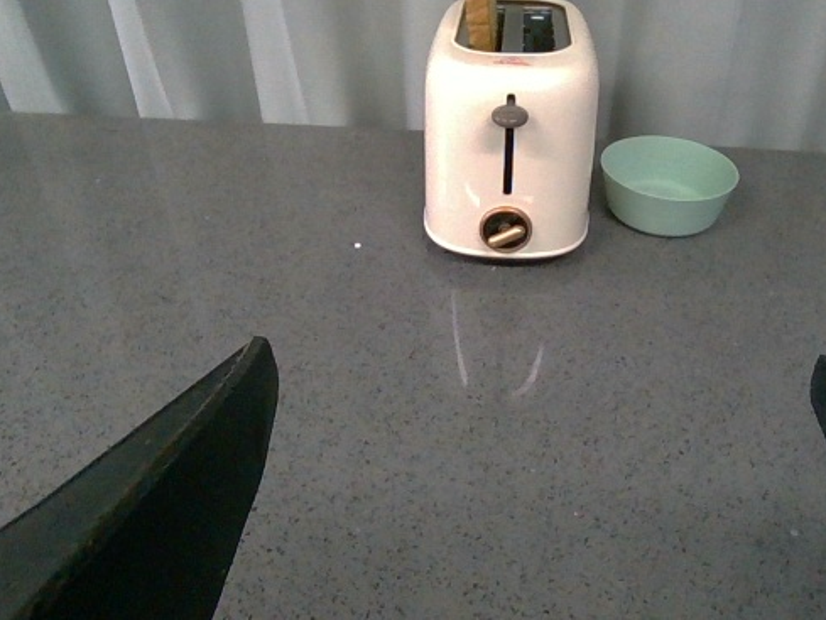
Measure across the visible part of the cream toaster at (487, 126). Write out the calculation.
Real span ≈ 12.4 cm
Edges: (424, 124), (595, 130)
Span in pixels = √((595 - 424)² + (130 - 124)²) = 171 px
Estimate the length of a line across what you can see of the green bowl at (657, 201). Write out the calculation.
Real span ≈ 11.2 cm
Edges: (605, 185), (735, 185)
Span in pixels = 735 - 605 = 130 px
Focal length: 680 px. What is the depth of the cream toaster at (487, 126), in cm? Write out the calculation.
Distance = focal length · real span / span in pixels = 680 · 12.4 / 171 = 49.3 cm
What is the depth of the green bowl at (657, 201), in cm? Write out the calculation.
Distance = focal length · real span / span in pixels = 680 · 11.2 / 130 = 58.6 cm
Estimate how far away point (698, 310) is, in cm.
49.9
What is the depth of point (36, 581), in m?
0.057
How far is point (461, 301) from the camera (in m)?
0.506
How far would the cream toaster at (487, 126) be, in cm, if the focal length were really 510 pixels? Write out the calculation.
Distance = focal length · real span / span in pixels = 510 · 12.4 / 171 = 37.0 cm
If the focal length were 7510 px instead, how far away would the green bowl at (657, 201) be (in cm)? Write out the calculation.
Distance = focal length · real span / span in pixels = 7510 · 11.2 / 130 = 647.0 cm
